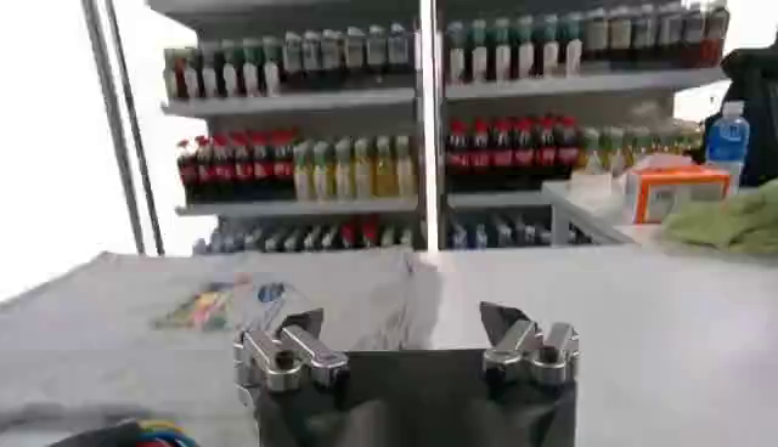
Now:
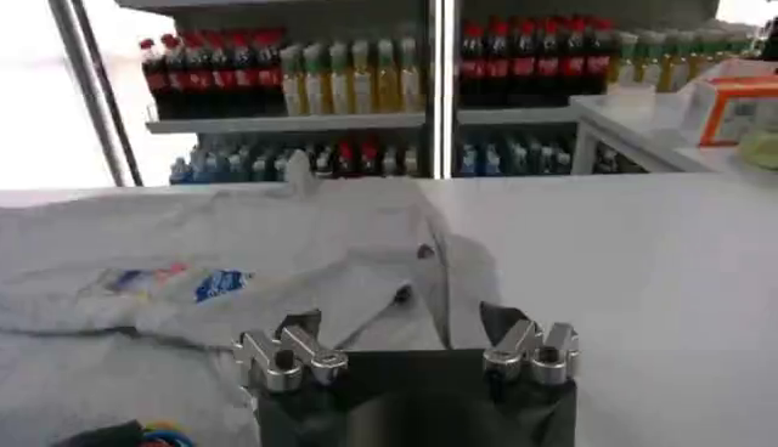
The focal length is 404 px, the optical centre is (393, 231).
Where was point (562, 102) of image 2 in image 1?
[536, 188]
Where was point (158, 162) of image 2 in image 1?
[181, 242]
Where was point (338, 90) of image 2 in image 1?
[342, 180]
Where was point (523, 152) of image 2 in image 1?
[508, 231]
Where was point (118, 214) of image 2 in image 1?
[152, 280]
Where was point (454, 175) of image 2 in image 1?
[441, 249]
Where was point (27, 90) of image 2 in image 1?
[76, 181]
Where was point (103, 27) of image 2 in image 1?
[147, 129]
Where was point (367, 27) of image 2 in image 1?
[370, 126]
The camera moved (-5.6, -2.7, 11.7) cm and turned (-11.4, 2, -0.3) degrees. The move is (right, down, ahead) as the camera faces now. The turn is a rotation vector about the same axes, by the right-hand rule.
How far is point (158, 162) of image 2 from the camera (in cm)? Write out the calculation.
Match in image 1: (181, 242)
Lens distortion: small
With the camera's turn undone = (181, 242) rotated by (11.4, -2, 0.3) degrees = (159, 159)
Disparity in y = 159 - 162 = -3 px, too small to triangulate
Depth ~ 199.2 cm
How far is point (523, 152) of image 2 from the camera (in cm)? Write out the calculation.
Match in image 1: (508, 231)
Lens distortion: small
With the camera's turn undone = (508, 231) rotated by (11.4, -2, 0.3) degrees = (495, 150)
Disparity in x = 495 - 523 = -28 px
Pixels from centre = 495 - 393 = 102 px
Depth = (focal length * move right - pixels from centre * move ahead) / disparity = (404 * (-5.6) - 102 * 11.7) / (-28) = (-2262.4 - 1193.4) / (-28) = -3455.8 / (-28) = 123.4 cm
